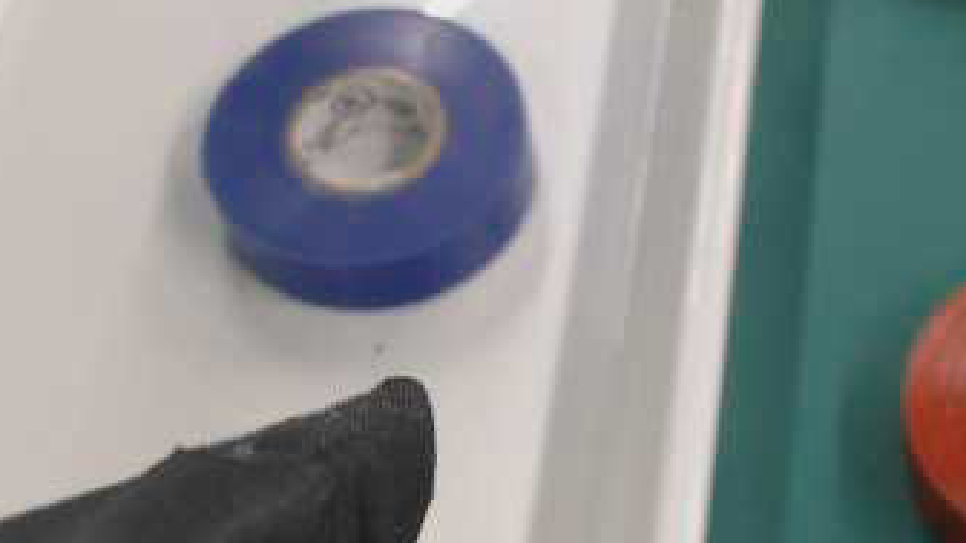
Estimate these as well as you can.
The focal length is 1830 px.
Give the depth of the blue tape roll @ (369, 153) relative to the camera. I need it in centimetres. I'd say 43.2 centimetres.
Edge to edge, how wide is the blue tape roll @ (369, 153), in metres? Roughly 0.072 metres.
